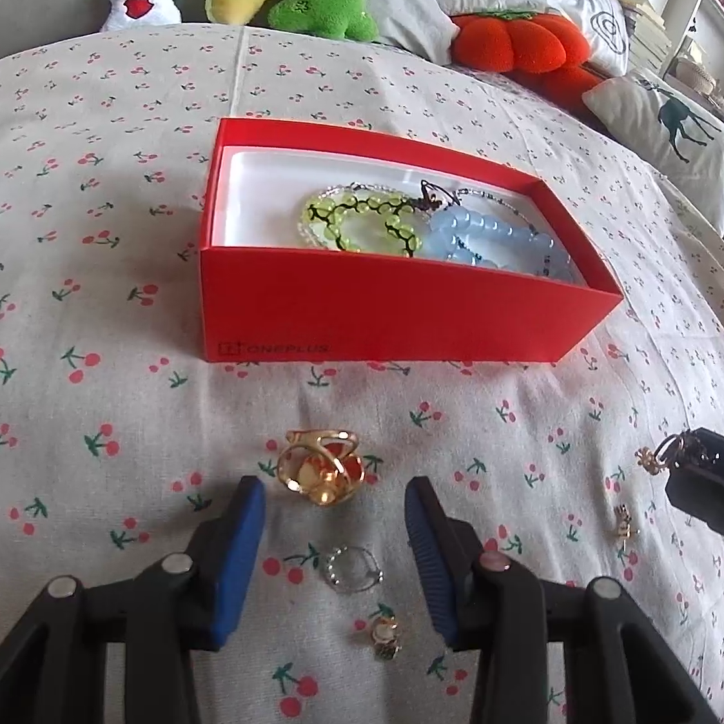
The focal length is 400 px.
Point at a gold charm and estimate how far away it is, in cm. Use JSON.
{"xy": [322, 467], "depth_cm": 12.2}
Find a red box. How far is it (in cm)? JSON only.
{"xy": [272, 304], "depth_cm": 12.2}
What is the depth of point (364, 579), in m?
0.11
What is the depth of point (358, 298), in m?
0.13
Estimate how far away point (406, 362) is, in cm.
16.4
